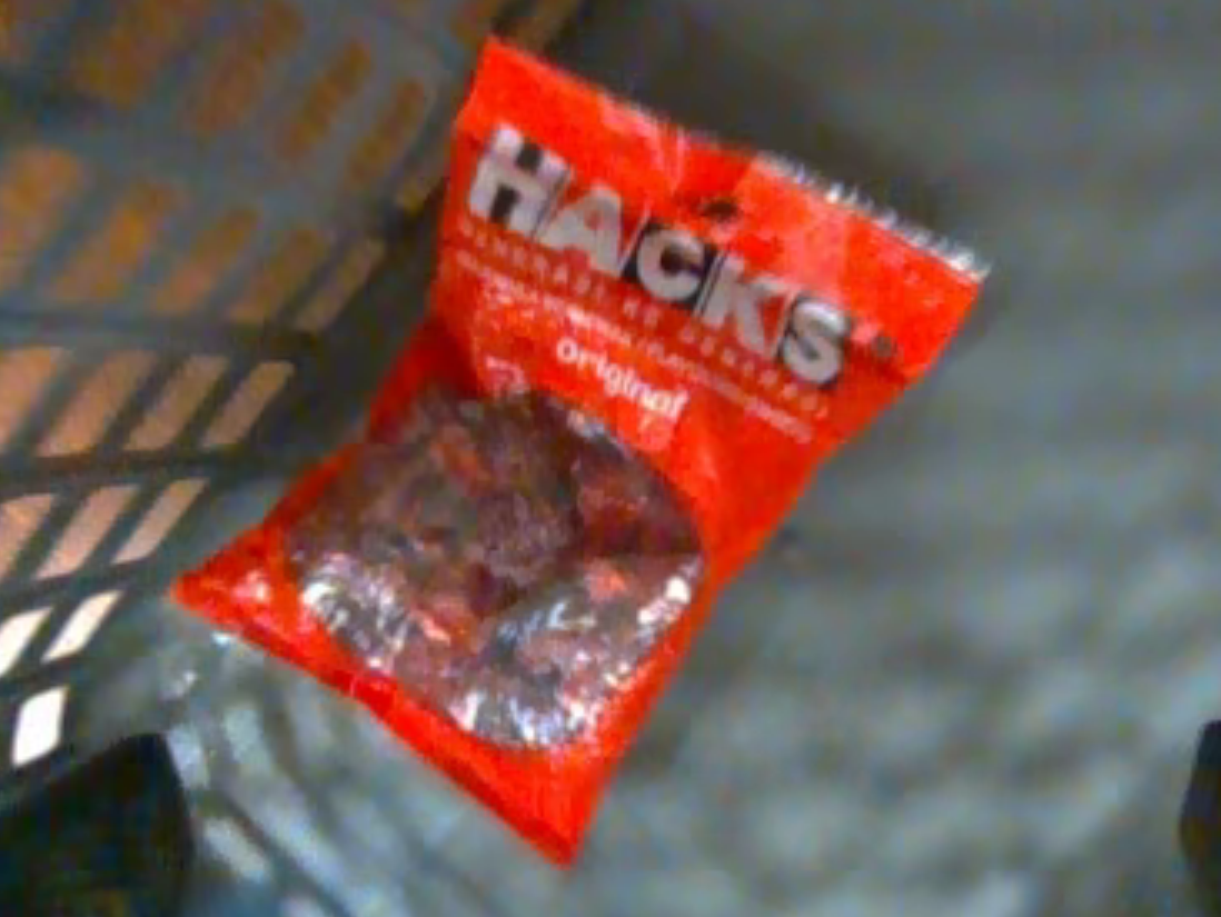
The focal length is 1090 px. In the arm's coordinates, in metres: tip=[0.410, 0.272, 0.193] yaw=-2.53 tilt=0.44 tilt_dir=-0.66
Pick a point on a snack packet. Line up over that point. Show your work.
Snack packet: pixel (695, 308)
Spot straight below the gripper: (786, 523)
Gap right in the picture ≈ -0.018 m
Gap up in the picture ≈ 0.049 m
Picture right, in the arm's axes = (cos(yaw), sin(yaw)) = (cos(-2.53), sin(-2.53)) = (-0.819, -0.574)
Picture up, in the arm's axes = (-sin(yaw), cos(yaw)) = (0.574, -0.819)
Move = gap right × picture right + gap up × picture up = -0.018 × (-0.819, -0.574) + 0.049 × (0.574, -0.819) = (0.043, -0.030) m
Goal = tip + move = (0.410, 0.272) + (0.043, -0.030) = (0.453, 0.242) m
Distance to move = √(0.043² + (-0.030)²) = 0.052 m
Already lined up (within 0.02 m)? 0.052 ≥ 0.02, so no
